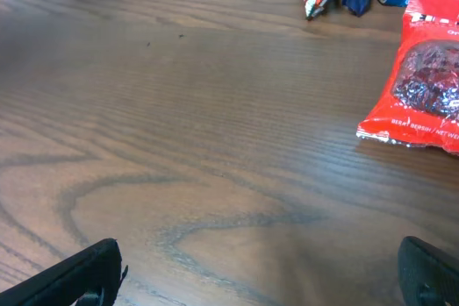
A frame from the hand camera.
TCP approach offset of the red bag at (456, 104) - 107 mm
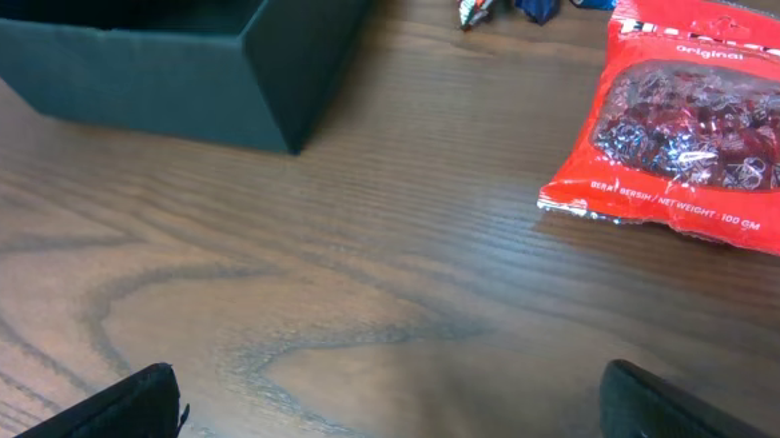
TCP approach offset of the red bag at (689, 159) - 107 mm
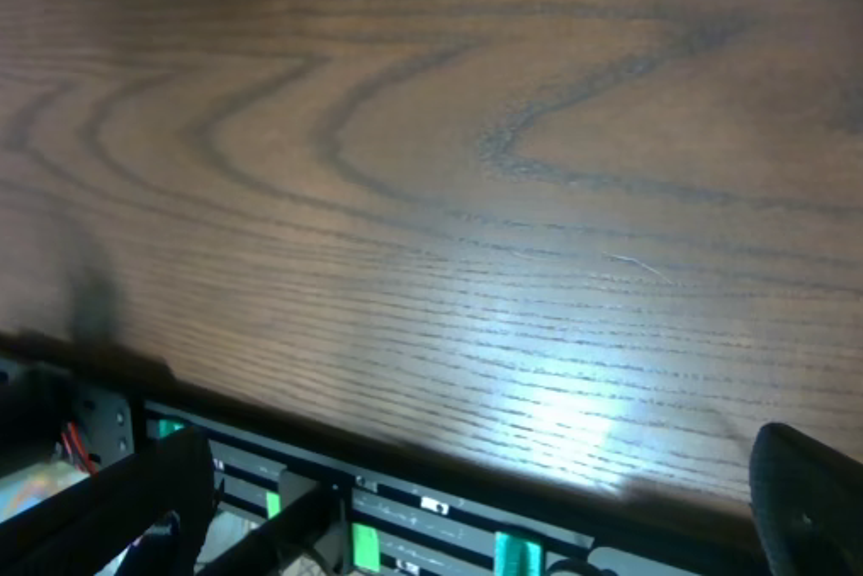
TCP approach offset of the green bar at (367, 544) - 135 mm
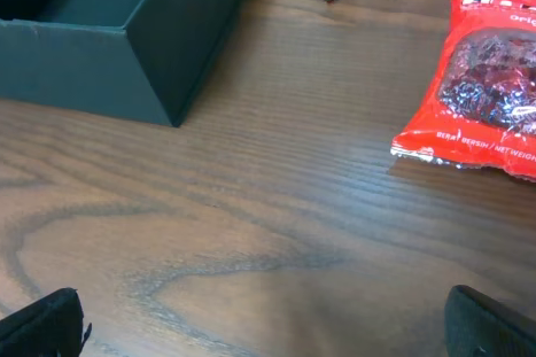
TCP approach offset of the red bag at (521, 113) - 107 mm
